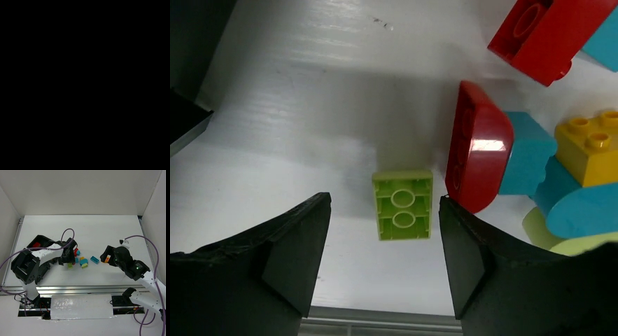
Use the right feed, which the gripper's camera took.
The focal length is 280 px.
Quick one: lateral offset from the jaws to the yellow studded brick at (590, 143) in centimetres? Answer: right by 9.9 cm
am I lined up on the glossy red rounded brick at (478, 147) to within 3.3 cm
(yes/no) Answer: no
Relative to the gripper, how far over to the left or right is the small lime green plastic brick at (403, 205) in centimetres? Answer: right by 1.1 cm
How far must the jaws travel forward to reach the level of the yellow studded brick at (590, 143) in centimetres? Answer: 1.0 cm
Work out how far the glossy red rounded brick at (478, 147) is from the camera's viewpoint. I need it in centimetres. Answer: 12.1 cm
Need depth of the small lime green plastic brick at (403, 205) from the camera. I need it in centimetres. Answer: 15.2 cm
